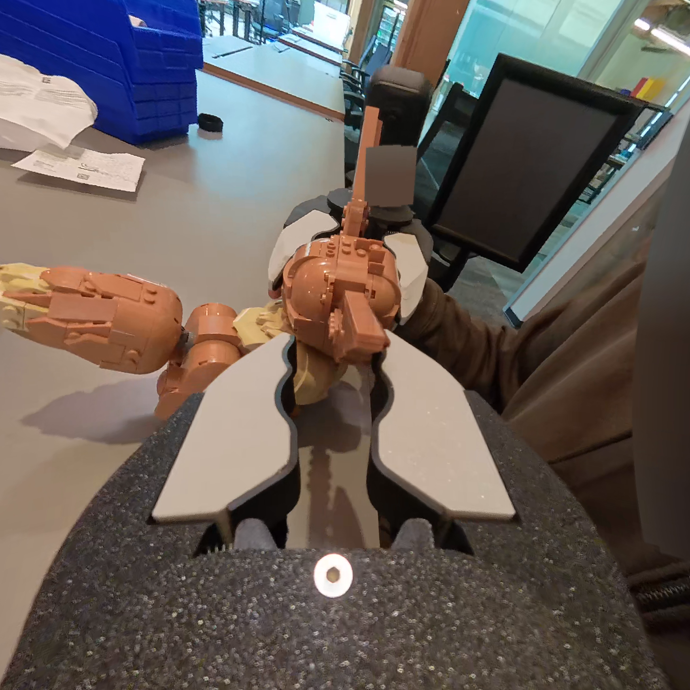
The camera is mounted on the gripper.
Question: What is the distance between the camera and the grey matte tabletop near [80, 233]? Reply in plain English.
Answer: Looks like 31.6 cm.

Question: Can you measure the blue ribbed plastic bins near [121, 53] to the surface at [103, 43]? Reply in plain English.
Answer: I'd say 3.1 cm.

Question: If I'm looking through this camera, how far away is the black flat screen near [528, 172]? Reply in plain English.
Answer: Approximately 63.4 cm.

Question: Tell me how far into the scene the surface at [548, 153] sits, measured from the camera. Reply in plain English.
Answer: 60.8 cm.

